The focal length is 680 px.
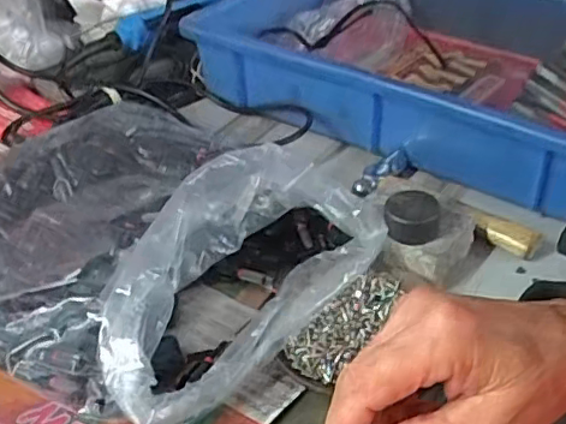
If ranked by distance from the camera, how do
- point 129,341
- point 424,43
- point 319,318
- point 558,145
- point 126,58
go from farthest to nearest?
point 424,43 > point 126,58 > point 558,145 > point 319,318 > point 129,341

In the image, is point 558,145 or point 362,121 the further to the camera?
point 362,121

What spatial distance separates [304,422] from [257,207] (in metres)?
0.173

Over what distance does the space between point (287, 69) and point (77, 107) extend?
8.15 inches

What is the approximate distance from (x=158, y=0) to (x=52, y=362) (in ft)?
1.474

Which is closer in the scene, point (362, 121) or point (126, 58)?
point (362, 121)

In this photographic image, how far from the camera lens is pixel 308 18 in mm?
772

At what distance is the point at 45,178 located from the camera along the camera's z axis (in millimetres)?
537

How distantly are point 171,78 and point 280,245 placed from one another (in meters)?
0.280

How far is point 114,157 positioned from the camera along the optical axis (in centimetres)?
54.1

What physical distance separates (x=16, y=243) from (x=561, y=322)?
0.383 metres

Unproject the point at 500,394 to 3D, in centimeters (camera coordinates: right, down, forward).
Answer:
(8.3, 7.0, 25.1)

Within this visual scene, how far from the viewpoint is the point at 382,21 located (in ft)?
2.557

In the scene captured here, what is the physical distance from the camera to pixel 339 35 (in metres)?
0.779

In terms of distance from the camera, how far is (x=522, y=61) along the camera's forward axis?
2.494 ft

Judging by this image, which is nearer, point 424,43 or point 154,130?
point 154,130

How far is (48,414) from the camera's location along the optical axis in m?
0.394

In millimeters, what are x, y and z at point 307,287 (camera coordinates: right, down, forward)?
(16, 50, 445)

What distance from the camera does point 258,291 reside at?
1.553 feet

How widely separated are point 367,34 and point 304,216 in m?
0.349

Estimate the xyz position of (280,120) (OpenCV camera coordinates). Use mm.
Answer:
(-2, -87, 664)

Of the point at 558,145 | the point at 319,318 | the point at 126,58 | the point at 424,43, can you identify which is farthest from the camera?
the point at 424,43

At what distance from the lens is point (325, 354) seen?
40.2 cm
